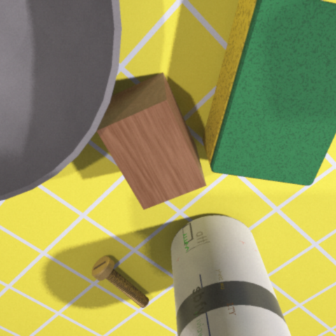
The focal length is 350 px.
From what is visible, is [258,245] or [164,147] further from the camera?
[258,245]

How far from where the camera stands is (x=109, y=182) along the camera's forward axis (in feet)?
0.83

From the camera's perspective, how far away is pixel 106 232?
0.28 metres

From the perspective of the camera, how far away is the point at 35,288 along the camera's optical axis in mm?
302

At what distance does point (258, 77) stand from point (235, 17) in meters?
0.04

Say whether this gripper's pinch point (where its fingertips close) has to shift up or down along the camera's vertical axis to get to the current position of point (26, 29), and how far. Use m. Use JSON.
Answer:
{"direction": "up", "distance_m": 0.113}

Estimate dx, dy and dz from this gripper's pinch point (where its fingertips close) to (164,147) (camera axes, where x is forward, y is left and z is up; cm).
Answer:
(8.9, -0.1, 4.6)

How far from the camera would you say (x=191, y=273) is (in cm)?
22.8

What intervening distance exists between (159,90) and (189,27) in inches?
1.78

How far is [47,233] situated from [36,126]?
0.10 metres

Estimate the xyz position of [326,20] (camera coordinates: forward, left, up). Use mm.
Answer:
(166, -73, 68)

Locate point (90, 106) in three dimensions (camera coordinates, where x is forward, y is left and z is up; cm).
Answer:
(17.7, 3.9, 3.1)

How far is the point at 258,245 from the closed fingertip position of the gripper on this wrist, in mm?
210

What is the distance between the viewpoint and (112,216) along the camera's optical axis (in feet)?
0.88

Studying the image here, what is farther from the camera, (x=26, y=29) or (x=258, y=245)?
(x=258, y=245)

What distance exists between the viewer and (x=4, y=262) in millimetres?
286

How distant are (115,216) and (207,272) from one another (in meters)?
0.09

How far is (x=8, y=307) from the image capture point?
1.027ft

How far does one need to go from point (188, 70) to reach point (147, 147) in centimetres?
6.2

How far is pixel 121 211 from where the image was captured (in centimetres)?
26.5

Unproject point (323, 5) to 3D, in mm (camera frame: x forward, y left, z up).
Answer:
(163, -70, 73)

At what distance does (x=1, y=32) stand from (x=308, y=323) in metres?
0.35

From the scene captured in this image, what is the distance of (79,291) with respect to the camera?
12.05 inches
